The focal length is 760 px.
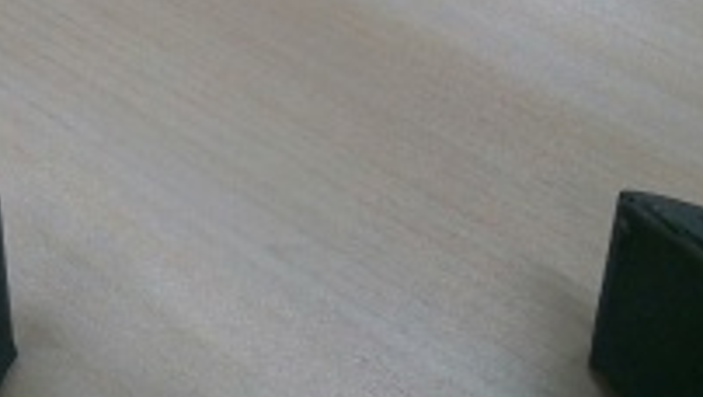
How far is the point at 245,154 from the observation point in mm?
119

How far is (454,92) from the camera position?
0.426 feet

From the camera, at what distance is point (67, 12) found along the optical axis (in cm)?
12.7

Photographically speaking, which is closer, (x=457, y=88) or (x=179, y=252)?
(x=179, y=252)

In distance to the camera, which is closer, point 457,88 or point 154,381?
point 154,381

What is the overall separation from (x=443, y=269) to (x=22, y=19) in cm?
8.3

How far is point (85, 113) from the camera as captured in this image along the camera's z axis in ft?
0.39

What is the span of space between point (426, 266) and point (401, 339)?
0.039ft

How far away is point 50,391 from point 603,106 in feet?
0.32

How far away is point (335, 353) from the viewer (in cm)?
10.7

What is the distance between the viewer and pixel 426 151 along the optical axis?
0.12 metres

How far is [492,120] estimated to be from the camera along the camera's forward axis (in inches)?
5.05

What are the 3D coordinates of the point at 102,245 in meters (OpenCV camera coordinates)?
(-0.037, 0.007, 0.109)

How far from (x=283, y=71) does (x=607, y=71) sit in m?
0.06

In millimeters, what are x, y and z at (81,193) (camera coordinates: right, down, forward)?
(-41, -1, 112)

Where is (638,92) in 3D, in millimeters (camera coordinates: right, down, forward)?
(47, -18, 135)

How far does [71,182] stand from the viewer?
4.42 inches

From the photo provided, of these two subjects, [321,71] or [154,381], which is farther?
[321,71]

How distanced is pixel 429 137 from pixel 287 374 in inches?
1.77

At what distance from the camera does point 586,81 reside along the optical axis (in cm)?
13.4

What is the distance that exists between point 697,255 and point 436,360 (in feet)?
0.13
